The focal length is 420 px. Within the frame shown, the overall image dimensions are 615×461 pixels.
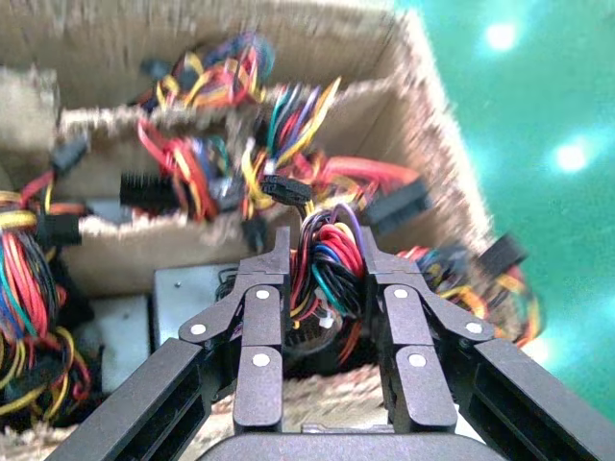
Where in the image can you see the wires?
[326,266]

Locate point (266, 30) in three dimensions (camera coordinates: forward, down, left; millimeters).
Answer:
(326, -156, 32)

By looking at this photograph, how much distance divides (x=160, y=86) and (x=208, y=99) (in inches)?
1.80

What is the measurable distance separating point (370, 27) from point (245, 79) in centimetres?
13.9

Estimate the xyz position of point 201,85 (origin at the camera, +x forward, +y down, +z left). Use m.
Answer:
(0.281, -0.098, 0.072)

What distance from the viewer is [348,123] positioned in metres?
0.363

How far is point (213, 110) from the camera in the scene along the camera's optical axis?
26.8cm

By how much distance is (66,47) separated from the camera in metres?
0.293

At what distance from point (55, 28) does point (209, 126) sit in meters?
0.130

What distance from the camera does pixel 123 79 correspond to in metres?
0.327

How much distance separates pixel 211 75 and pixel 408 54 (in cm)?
16.0

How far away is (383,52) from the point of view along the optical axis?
1.215ft

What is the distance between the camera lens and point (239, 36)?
32.3cm

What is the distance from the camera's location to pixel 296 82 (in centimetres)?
37.6

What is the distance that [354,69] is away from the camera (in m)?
0.383
